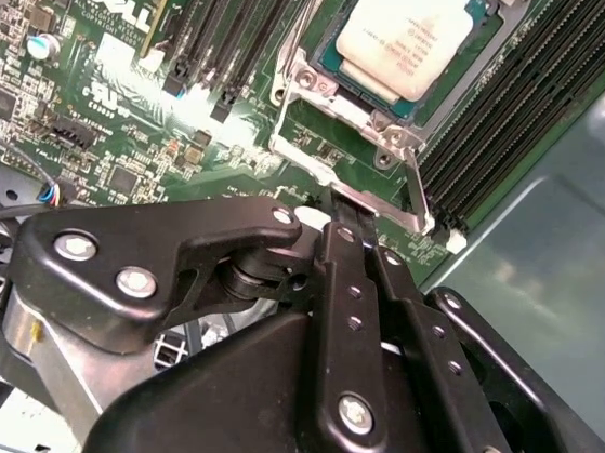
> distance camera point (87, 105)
Roughly 0.188 meters from the viewpoint.
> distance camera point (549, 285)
Roughly 0.167 meters from the viewpoint.
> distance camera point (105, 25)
Roughly 0.172 meters from the viewpoint.
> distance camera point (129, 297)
Roughly 0.066 meters from the viewpoint.
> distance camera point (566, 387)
Roughly 0.140 meters from the viewpoint.
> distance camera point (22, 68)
Roughly 0.180 meters from the viewpoint.
